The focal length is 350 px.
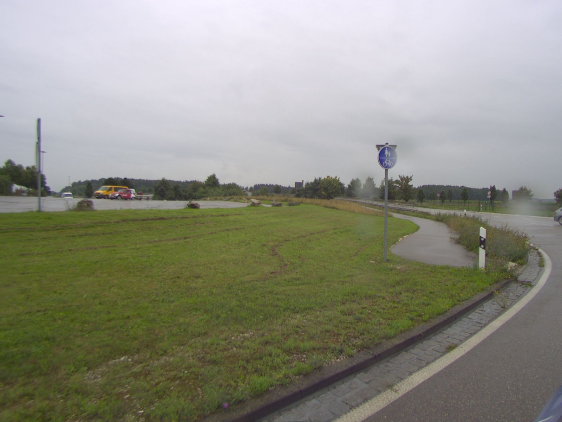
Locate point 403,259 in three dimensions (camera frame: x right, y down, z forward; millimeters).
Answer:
(3323, 1254, 9280)

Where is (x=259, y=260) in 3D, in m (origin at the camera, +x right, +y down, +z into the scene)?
(-0.50, 1.09, 8.15)

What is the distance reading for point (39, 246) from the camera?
25.2 feet

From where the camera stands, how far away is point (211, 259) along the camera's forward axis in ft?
25.4

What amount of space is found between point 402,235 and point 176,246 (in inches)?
406

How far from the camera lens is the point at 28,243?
774 cm

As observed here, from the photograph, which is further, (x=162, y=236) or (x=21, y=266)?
(x=162, y=236)

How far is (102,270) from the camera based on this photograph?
6344mm

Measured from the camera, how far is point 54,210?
12.3 metres

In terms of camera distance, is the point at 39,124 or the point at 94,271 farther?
the point at 39,124

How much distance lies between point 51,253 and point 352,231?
11775 mm

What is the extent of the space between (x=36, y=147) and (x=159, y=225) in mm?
4278

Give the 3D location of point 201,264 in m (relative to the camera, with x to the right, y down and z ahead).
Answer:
(-1.61, 1.04, 7.23)

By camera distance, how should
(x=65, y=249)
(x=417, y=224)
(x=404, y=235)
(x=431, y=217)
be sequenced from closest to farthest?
(x=65, y=249) → (x=404, y=235) → (x=417, y=224) → (x=431, y=217)

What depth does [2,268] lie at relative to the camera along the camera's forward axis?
19.9 ft

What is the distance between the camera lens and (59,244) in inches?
309

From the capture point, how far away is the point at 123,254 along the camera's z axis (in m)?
7.54

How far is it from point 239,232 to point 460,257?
6.75m

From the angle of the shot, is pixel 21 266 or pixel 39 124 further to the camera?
pixel 39 124

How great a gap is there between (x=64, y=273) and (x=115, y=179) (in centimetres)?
8320

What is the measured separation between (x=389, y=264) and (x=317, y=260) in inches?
70.7

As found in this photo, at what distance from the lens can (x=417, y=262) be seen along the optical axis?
8.86 metres

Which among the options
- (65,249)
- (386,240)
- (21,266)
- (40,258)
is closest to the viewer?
(21,266)
